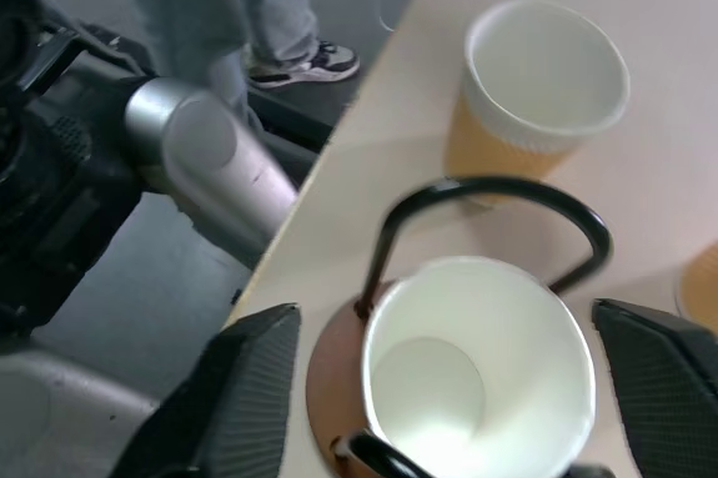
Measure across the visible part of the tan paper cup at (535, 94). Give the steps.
Real size ≈ 7.0 cm
Endpoints: (462, 82), (623, 110)
Apparent size = √((623 - 462)² + (110 - 82)²) = 163 px
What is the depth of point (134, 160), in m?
0.382
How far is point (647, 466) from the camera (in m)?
0.083
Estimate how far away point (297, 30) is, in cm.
109.1
